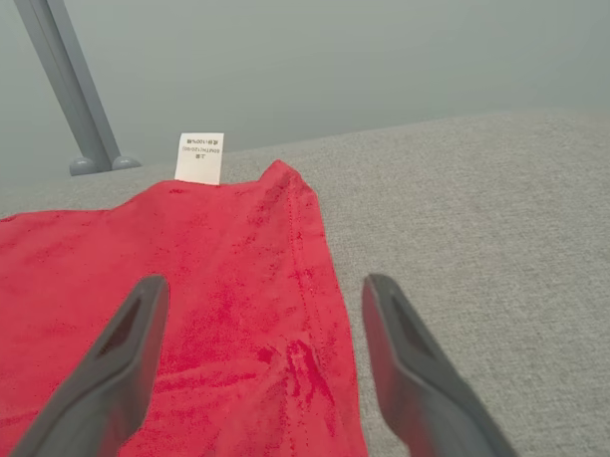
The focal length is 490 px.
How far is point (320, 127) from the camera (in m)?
0.623
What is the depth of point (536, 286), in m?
0.202
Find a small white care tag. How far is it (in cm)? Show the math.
Pixel: (198, 158)
Opposite edges: (197, 182), (201, 132)
Apparent size = √((201 - 197)² + (182 - 132)²) = 50 px
True size ≈ 3.0 cm
Distance = focal length · true size / apparent size = 490 · 3.0 / 50 = 29.4 cm
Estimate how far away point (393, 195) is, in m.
0.272
